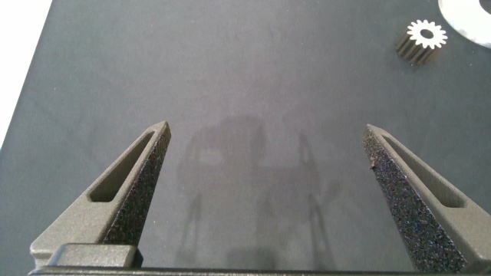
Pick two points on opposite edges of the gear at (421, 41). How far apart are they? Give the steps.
Physical size: about 3.9 cm
Edge pixels: (406, 32), (437, 51)
Size in pixels = sqrt((437 - 406)^2 + (51 - 32)^2) = 36 px
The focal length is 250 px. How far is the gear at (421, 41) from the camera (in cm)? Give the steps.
Depth = focal length * physical size / size in pixels = 250 * 3.9 / 36 = 27.1 cm
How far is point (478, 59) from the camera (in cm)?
28.6
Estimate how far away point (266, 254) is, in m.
0.21
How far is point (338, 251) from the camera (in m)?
0.21
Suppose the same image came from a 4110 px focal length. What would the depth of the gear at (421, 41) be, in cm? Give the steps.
Depth = focal length * physical size / size in pixels = 4110 * 3.9 / 36 = 445.2 cm
